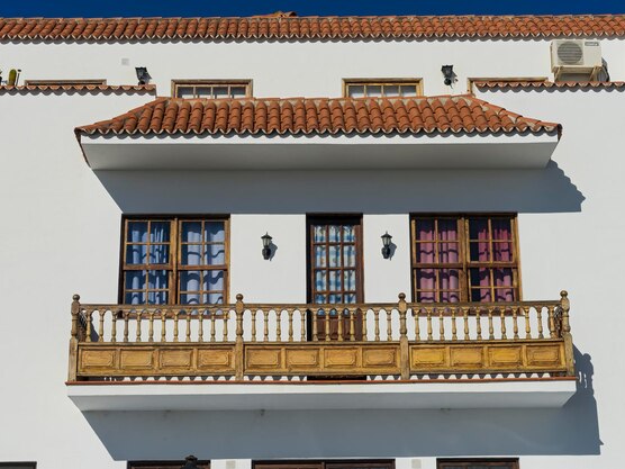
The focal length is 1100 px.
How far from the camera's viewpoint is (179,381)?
45.7 feet

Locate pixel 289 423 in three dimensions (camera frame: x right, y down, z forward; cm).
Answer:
(-30, 249, 1454)

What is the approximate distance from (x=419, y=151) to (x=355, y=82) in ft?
12.0

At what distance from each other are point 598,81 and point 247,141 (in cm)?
614

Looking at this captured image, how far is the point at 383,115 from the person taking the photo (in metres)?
15.7

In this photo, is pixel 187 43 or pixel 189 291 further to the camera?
pixel 187 43

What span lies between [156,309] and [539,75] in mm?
8085

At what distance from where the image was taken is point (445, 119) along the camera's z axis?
15229mm

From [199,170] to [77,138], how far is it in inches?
69.0

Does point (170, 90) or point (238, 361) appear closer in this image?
point (238, 361)

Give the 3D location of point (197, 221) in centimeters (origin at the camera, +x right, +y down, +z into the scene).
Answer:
(-161, -19, 1544)

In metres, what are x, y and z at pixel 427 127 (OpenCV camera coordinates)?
(1.54, -1.43, 14.71)

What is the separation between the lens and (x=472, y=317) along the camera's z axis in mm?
14986

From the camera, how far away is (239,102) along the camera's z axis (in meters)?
16.3

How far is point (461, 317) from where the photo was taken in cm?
1488

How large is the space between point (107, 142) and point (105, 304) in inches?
85.5

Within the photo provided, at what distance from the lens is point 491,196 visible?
15.5 m

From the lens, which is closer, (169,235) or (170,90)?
(169,235)

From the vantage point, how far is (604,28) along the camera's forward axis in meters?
19.4

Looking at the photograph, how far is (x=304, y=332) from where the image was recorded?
556 inches

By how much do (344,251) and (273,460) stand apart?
3051mm
